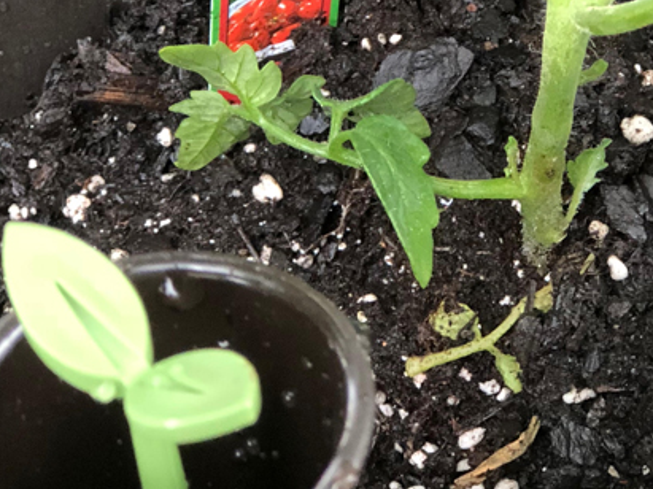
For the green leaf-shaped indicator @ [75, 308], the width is 2.5 centimeters.
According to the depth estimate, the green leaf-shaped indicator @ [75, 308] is 48.9 centimeters from the camera.
